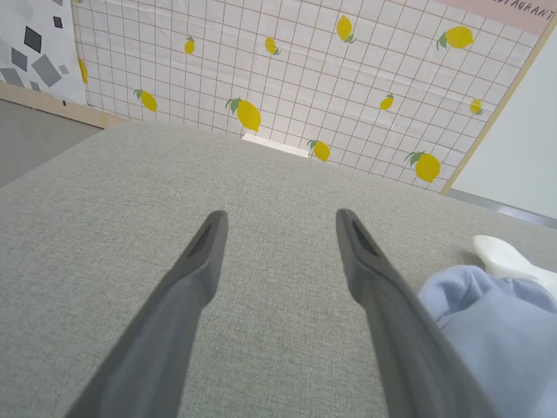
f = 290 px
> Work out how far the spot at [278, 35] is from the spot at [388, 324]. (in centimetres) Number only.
85.6
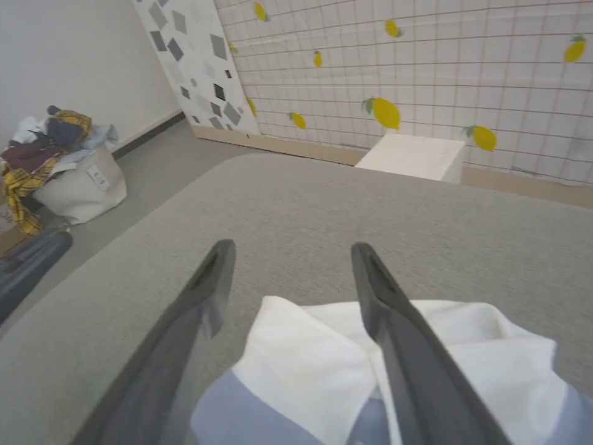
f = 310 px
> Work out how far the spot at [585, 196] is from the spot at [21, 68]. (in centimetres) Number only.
220.4
